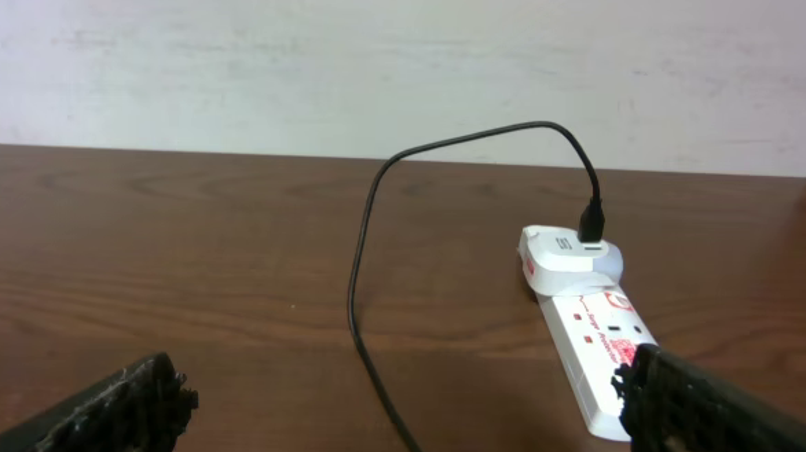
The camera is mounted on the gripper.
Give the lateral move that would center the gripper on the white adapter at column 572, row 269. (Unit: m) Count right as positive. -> +0.130
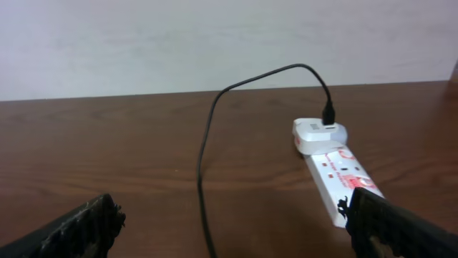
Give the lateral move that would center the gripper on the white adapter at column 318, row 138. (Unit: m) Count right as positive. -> +0.127
